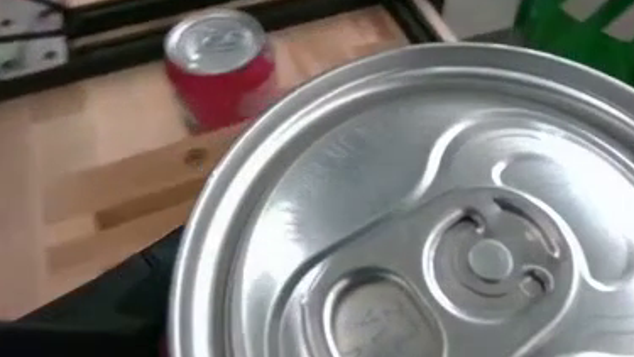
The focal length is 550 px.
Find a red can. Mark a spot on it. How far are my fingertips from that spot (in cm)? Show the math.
Where the fingertips would meet: at (442, 212), depth ≈ 10.9 cm
Red can: at (220, 63), depth ≈ 31.3 cm
Forward = object depth − fingertip depth = 31.3 − 10.9 = 20.4 cm
Right of the fingertips ≈ -10.7 cm
Down from the fingertips ≈ -5.0 cm
Distance = √(forward² + right² + down²) = √(20.4² + (-10.7)² + (-5.0)²) = 23.6 cm
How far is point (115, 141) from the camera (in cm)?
42.2
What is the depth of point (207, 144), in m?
0.219
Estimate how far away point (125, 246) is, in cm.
19.1
